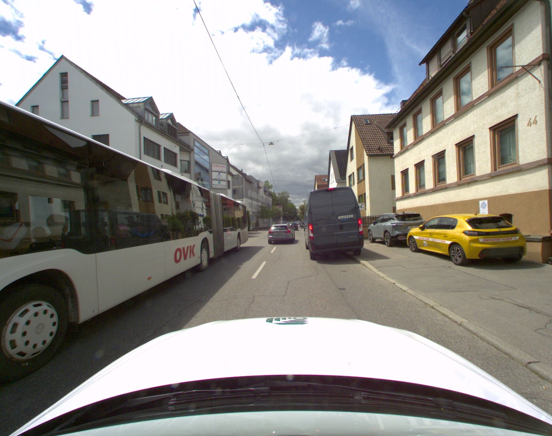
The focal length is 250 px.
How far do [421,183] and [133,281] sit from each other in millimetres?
14701

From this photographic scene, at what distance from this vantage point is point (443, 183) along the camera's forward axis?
11.7 metres

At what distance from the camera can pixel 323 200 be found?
31.3ft

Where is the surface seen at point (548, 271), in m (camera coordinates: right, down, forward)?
(6.54, 1.26, 5.85)

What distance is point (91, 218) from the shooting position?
3.88 meters

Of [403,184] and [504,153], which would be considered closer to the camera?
[504,153]

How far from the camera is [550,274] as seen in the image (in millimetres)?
5672

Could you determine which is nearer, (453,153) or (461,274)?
(461,274)

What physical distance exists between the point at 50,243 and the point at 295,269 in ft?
19.9

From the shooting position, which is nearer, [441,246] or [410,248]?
[441,246]

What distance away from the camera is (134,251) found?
460 centimetres

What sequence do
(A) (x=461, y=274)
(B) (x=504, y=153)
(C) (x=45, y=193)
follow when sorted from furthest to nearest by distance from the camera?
(B) (x=504, y=153), (A) (x=461, y=274), (C) (x=45, y=193)

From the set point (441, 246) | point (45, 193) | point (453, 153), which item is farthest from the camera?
point (453, 153)

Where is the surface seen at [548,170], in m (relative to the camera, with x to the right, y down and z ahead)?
(7.60, -1.31, 6.84)

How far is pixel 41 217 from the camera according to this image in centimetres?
317

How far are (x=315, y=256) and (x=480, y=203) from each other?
6.47 metres

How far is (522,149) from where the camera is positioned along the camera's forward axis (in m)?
7.56

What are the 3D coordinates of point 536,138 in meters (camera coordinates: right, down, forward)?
(7.53, -2.27, 7.10)

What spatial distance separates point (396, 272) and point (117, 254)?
648 centimetres

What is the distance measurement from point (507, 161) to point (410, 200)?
6.47 meters

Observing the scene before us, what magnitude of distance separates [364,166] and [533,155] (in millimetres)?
17742

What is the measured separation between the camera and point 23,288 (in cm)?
266

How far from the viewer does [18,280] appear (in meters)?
2.63
